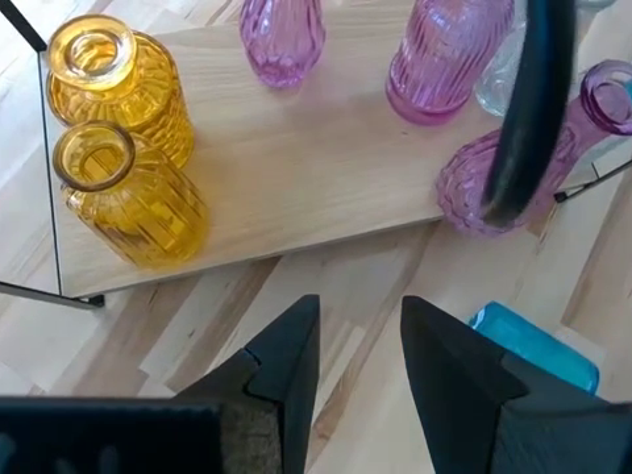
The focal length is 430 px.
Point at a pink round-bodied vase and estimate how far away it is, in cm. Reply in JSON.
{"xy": [458, 28], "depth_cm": 24.9}
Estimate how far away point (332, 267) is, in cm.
34.5
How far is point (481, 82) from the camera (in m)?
0.324
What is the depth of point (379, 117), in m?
0.332
